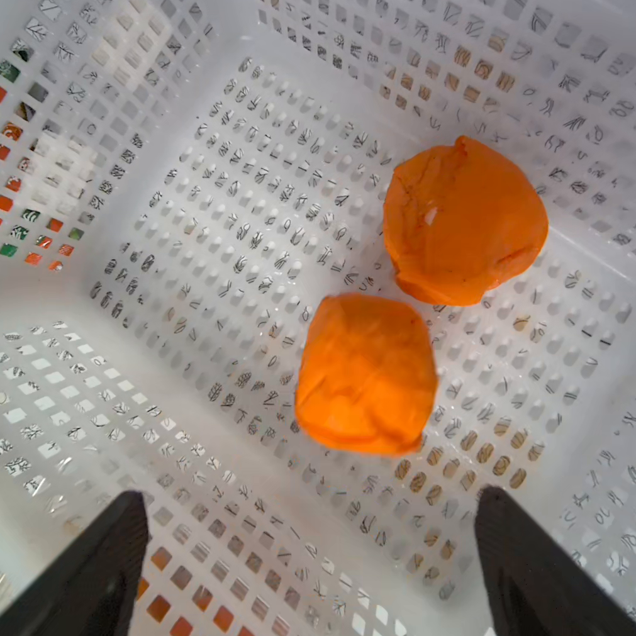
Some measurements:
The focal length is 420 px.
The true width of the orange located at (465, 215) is 6.6 cm.
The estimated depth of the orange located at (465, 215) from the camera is 18.0 cm.
